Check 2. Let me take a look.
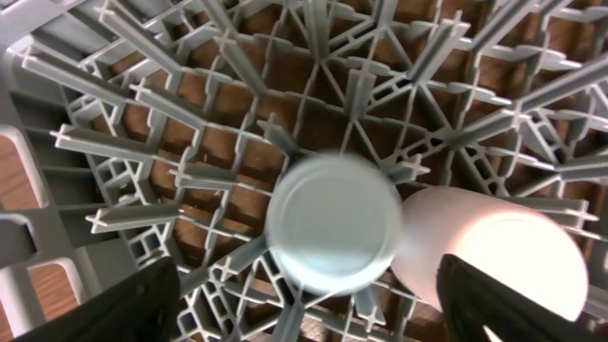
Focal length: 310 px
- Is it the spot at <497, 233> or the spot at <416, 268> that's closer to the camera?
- the spot at <497, 233>
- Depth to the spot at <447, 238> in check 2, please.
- about 12.9 cm
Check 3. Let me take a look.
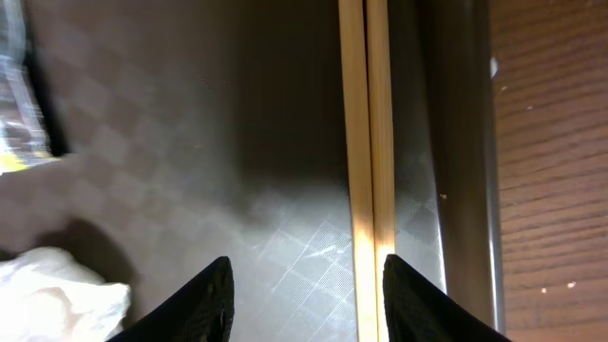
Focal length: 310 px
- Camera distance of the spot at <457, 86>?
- about 9.8 cm
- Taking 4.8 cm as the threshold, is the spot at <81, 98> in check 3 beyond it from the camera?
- yes
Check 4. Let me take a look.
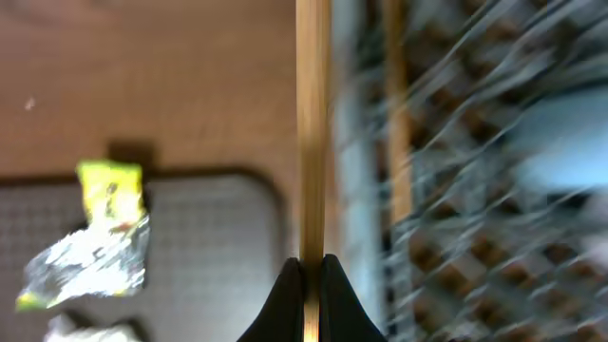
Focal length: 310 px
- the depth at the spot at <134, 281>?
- about 29.3 cm
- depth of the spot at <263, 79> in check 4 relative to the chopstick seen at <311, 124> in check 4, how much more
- about 21.3 cm
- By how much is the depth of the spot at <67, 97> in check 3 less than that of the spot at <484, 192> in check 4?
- 14.7 cm
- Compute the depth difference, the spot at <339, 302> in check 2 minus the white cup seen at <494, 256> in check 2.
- about 10.3 cm
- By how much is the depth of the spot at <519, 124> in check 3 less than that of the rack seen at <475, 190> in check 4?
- 15.5 cm
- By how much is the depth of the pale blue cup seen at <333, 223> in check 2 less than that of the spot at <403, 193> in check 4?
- 12.5 cm
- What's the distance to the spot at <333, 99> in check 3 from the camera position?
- about 10.3 cm
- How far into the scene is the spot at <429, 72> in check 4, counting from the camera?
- about 26.3 cm
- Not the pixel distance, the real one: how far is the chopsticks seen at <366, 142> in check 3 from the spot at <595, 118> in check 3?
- about 7.5 cm
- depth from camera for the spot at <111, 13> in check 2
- about 17.3 cm
